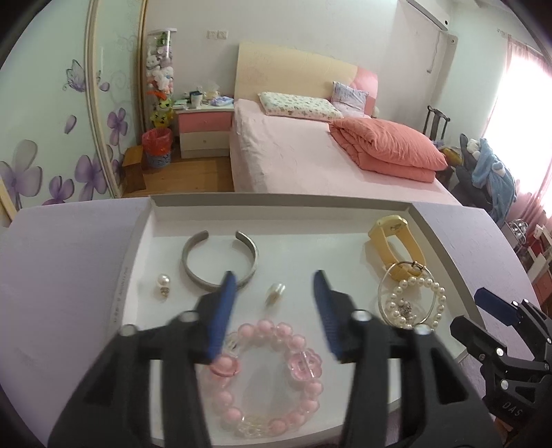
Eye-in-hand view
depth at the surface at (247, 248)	0.20 m
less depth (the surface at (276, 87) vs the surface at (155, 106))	the surface at (155, 106)
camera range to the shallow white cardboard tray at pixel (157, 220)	0.19 m
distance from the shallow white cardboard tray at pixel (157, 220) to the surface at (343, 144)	1.27 m
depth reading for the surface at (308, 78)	1.63 m
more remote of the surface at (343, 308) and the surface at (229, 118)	the surface at (229, 118)
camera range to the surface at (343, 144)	1.22 m
